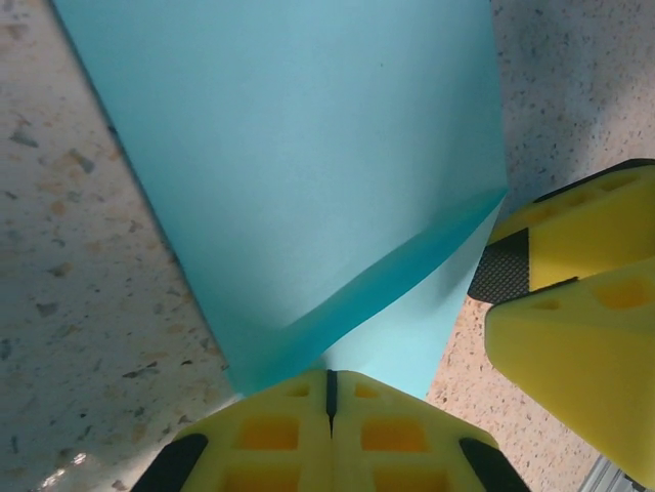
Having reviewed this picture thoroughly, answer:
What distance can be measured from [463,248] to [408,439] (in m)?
0.069

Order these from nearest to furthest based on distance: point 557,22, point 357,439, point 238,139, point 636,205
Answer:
point 357,439 → point 238,139 → point 636,205 → point 557,22

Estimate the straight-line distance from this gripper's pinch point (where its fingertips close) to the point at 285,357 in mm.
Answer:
15

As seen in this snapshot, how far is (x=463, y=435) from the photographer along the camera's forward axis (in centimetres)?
6.3

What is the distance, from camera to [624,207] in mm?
115

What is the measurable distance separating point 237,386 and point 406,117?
3.23 inches

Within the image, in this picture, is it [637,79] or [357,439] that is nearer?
[357,439]

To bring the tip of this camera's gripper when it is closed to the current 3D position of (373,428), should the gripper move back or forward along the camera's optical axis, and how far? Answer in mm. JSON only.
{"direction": "back", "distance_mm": 22}

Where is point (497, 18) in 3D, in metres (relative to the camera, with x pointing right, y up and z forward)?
(0.054, 0.072, 0.125)

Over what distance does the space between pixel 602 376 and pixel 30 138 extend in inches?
4.43

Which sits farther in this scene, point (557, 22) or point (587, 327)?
point (557, 22)

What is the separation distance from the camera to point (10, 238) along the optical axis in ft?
0.219

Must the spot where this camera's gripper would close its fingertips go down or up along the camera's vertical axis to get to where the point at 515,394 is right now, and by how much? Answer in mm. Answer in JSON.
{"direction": "down", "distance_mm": 33}

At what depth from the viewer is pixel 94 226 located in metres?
0.074

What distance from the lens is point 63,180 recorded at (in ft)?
0.228

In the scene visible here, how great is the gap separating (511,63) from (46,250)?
0.468ft

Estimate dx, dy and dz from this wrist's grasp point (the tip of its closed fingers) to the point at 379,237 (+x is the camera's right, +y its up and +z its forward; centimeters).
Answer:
(1.3, 3.6, 1.6)

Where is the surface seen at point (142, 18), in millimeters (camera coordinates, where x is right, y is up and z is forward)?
(-33, 41, 71)

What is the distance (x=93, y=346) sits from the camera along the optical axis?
77 mm

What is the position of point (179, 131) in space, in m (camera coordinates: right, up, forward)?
(-0.029, 0.022, 0.078)

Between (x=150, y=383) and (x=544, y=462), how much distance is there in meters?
0.222

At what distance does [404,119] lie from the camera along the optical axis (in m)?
0.107

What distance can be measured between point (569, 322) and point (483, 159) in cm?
6.8

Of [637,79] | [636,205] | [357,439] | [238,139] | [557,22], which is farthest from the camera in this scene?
[637,79]

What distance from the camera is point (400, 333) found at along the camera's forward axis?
117 millimetres

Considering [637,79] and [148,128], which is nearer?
[148,128]

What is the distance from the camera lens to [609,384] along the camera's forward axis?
7.6 cm
